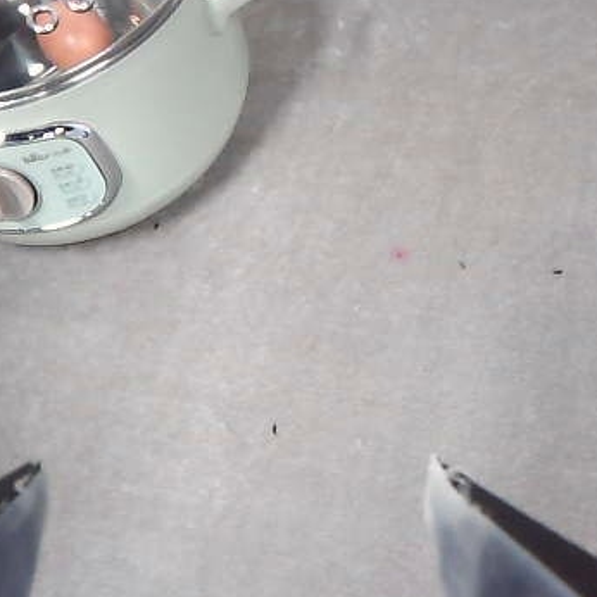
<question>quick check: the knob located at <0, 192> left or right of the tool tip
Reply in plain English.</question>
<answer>In the photo, the knob located at <0, 192> is found to the left of the gripper.</answer>
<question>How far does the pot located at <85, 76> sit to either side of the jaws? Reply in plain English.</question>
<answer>Relative to the jaws, the side-to-side position of the pot is 81 mm left.</answer>
